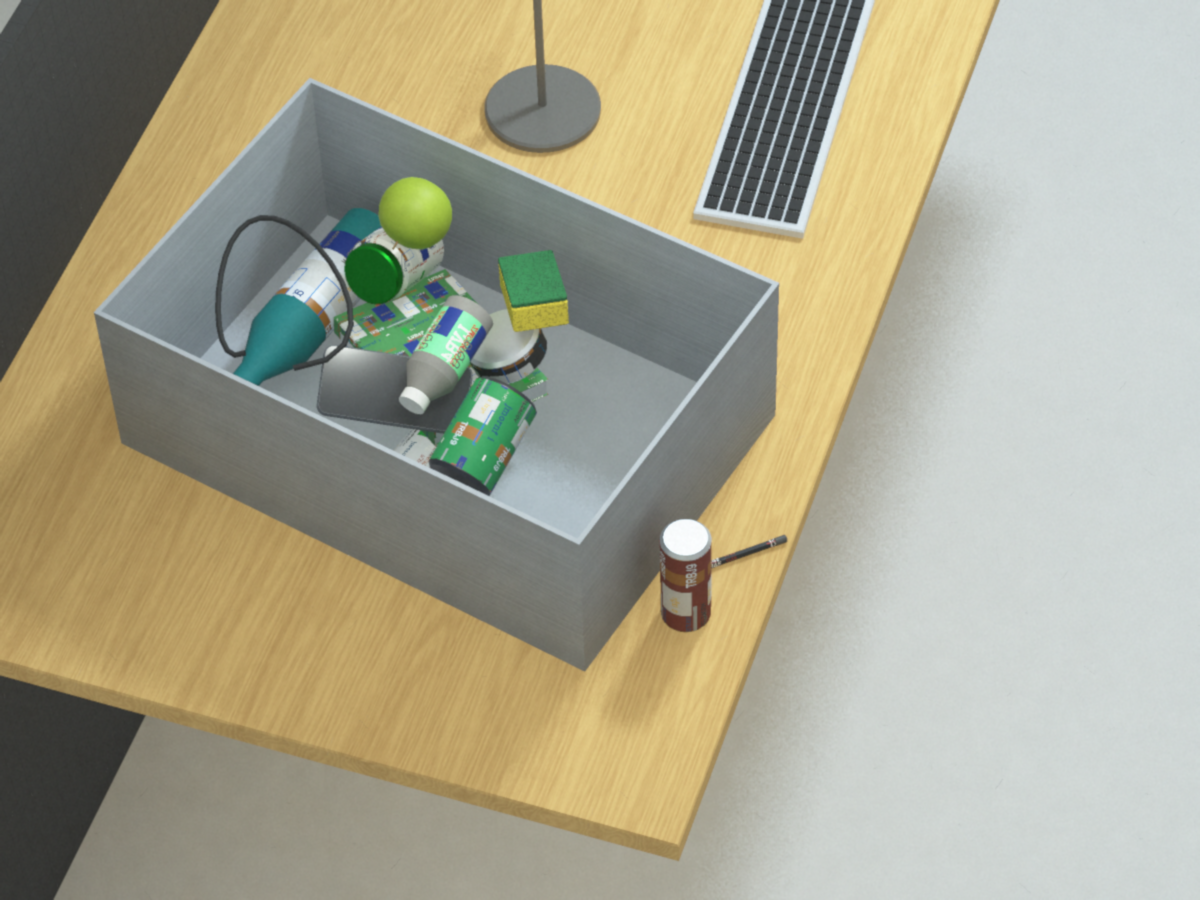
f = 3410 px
Who is nearer to the camera, the keyboard at [784, 115] or the can at [685, 575]?
=> can
Let me check the distance from the keyboard at [784, 115] to the phone at [379, 391]. I need it in metres. Leave out the unit.
=> 0.70
Quick one: depth of pixel [801, 561]? I need it in metres. Leave out the unit.
=> 4.69
distance from camera to the phone at [379, 391]? I need it in metres. Leave out the unit.
=> 3.60
From this vantage point, how far off is pixel [239, 397]? I need it in metres. Leave out the unit.
=> 3.54
How much distance separates the camera from pixel [572, 446]? I need it in metres. Leave out the unit.
=> 3.73
Please report the distance between the lens and pixel [453, 256]. I need it in metres. Leave out the unit.
=> 3.87
